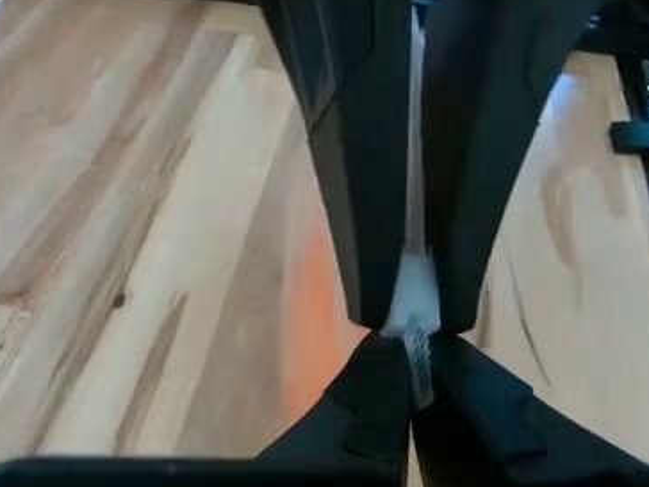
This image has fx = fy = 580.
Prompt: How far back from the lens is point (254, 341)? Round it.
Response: 27 centimeters

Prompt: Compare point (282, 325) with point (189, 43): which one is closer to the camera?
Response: Point (282, 325)

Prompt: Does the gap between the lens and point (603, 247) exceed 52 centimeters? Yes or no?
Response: No

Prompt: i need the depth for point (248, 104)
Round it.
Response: 38 centimeters

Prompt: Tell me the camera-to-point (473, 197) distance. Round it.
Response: 9 centimeters

